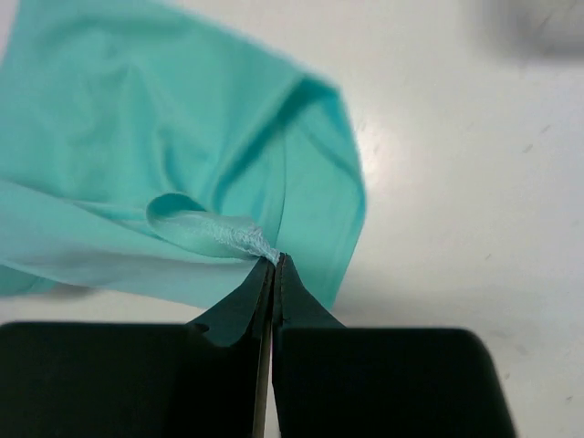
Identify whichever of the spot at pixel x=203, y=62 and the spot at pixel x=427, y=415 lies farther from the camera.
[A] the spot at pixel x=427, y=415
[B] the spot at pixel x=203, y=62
[B] the spot at pixel x=203, y=62
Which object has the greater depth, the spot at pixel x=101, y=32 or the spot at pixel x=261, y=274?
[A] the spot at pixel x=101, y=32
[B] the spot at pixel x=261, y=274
[A] the spot at pixel x=101, y=32
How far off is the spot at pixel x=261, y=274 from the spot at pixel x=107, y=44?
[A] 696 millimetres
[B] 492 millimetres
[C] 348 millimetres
[C] 348 millimetres
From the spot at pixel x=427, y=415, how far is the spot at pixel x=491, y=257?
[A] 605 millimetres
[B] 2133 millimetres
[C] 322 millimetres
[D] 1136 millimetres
[C] 322 millimetres
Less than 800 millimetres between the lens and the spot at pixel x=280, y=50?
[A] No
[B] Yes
[B] Yes
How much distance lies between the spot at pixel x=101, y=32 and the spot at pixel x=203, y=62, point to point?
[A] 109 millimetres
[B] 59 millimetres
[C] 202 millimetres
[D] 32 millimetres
[A] 109 millimetres
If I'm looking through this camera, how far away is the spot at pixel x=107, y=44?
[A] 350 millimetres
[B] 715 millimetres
[A] 350 millimetres
